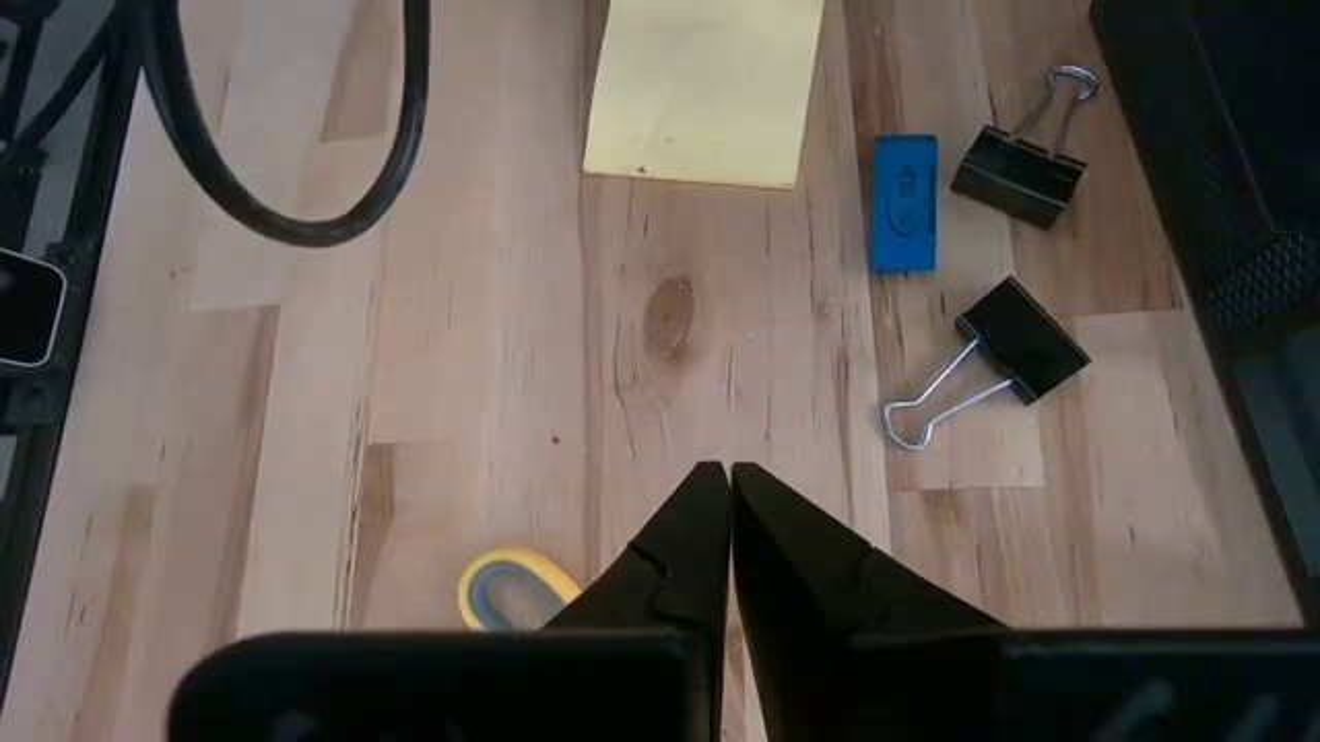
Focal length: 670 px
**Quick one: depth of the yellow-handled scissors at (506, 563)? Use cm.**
20.6

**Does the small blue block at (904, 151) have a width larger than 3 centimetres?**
No

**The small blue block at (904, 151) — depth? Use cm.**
21.4

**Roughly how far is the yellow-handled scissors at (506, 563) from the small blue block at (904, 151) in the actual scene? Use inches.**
7.1

